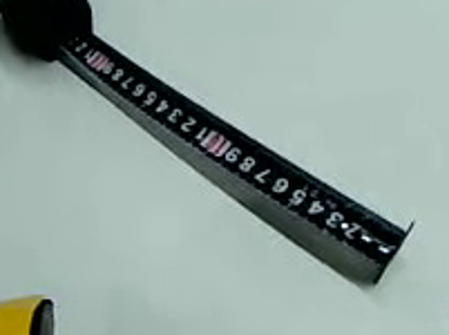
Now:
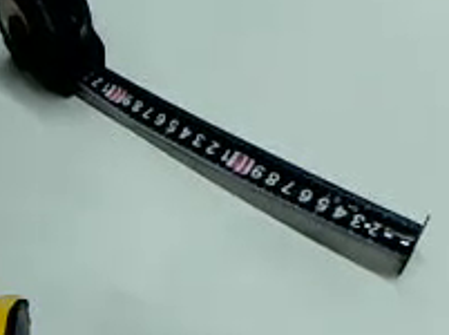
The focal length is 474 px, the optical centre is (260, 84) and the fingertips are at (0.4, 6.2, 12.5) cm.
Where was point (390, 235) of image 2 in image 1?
[368, 240]
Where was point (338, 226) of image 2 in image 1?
[312, 223]
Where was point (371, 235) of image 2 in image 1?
[348, 237]
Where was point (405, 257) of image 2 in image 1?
[382, 266]
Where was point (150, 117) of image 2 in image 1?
[129, 87]
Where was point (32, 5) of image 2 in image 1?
out of view
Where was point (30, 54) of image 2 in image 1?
[14, 15]
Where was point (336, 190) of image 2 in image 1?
[314, 183]
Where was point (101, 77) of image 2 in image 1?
[86, 42]
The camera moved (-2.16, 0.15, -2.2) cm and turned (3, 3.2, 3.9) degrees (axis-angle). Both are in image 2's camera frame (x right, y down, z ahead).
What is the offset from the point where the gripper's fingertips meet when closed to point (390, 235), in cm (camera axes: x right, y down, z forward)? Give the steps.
Same point in image 1: (368, 240)
Lens distortion: large, but it mostly cancels out here
Corrected for the turn = (368, 240) rotated by (-3, -3.2, -3.9) degrees = (353, 259)
Shift in x = 353 - 390 = -37 px
Pixels from centre = 353 - 260 = 93 px
Depth = (focal length * move right - pixels from centre * move ahead) / shift = (474 * (-2.16) - 93 * (-2.2)) / (-37) = (-1023.84 - (-204.6)) / (-37) = -819.24 / (-37) = 22.1 cm
Right of the camera ~ 6.5 cm
Down from the camera ~ 7.5 cm
Offset = (right, down, depth) - fingertips = (6.5, 7.5, 22.1) - (0.4, 6.2, 12.5) = (6.1, 1.3, 9.6) cm
Would the fingertips close on that exact spot? no
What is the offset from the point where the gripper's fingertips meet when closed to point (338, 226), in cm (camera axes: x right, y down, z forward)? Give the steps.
Same point in image 1: (312, 223)
Lens distortion: small
Corrected for the turn = (312, 223) rotated by (-3, -3.2, -3.9) degrees = (296, 247)
Shift in x = 296 - 338 = -42 px
Pixels from centre = 296 - 260 = 36 px
Depth = (focal length * move right - pixels from centre * move ahead) / shift = (474 * (-2.16) - 36 * (-2.2)) / (-42) = (-1023.84 - (-79.2)) / (-42) = -944.64 / (-42) = 22.5 cm
Right of the camera ~ 3.9 cm
Down from the camera ~ 7.0 cm
Offset = (right, down, depth) - fingertips = (3.9, 7.0, 22.5) - (0.4, 6.2, 12.5) = (3.5, 0.8, 10.0) cm
Would the fingertips close on that exact spot? no
